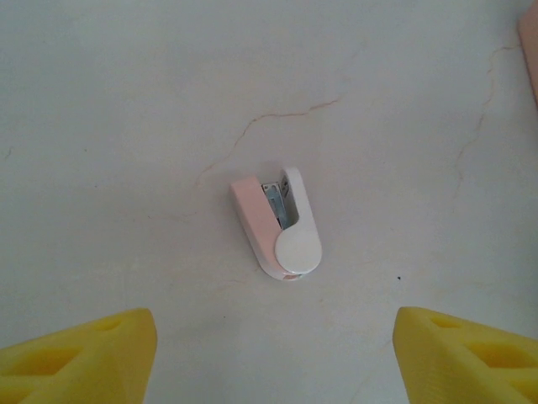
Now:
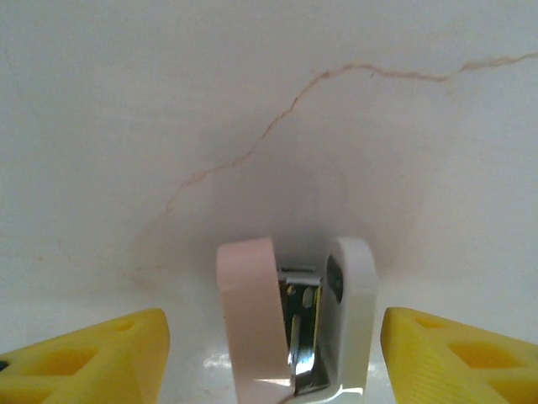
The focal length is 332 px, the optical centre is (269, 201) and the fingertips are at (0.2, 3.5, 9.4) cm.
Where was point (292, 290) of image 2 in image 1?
[267, 189]
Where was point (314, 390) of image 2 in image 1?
[291, 225]
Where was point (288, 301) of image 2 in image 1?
[267, 193]
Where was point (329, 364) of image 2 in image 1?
[294, 217]
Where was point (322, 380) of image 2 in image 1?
[293, 223]
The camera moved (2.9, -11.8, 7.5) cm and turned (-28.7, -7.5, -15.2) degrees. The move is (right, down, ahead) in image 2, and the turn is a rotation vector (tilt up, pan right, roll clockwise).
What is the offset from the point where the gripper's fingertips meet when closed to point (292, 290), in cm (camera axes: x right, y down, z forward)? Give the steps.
Same point in image 1: (267, 189)
Lens distortion: small
Without the rotation = (267, 189) rotated by (28.7, 7.5, 15.2) degrees = (343, 11)
Parallax in y = 11 - 290 = -279 px
Pixels from centre = 11 - 201 = -190 px
Depth = (focal length × move down - pixels from centre × move ahead) / parallax = (332 × (-11.8) - (-190) × 7.5) / (-279) = (-3917.6 - (-1425)) / (-279) = -2492.6 / (-279) = 8.9 cm
Right of the camera = (x - centre x) × depth / focal length = (292 - 269) × 8.9 / 332 = 0.6 cm
Down from the camera = (y - centre y) × depth / focal length = (290 - 201) × 8.9 / 332 = 2.4 cm
Offset = (right, down, depth) - fingertips = (0.6, 2.4, 8.9) - (0.2, 3.5, 9.4) = (0.4, -1.1, -0.5) cm
If I closed now, would that point be between the fingertips? maybe
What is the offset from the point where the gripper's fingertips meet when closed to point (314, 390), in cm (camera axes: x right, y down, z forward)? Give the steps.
Same point in image 1: (291, 225)
Lens distortion: small
Without the rotation = (291, 225) rotated by (28.7, 7.5, 15.2) degrees = (356, 62)
Parallax in y = 62 - 390 = -328 px
Pixels from centre = 62 - 201 = -139 px
Depth = (focal length × move down - pixels from centre × move ahead) / parallax = (332 × (-11.8) - (-139) × 7.5) / (-328) = (-3917.6 - (-1042.5)) / (-328) = -2875.1 / (-328) = 8.8 cm
Right of the camera = (x - centre x) × depth / focal length = (314 - 269) × 8.8 / 332 = 1.2 cm
Down from the camera = (y - centre y) × depth / focal length = (390 - 201) × 8.8 / 332 = 5.0 cm
Offset = (right, down, depth) - fingertips = (1.2, 5.0, 8.8) - (0.2, 3.5, 9.4) = (1.0, 1.5, -0.6) cm
If I closed now, would that point be between the fingertips? maybe
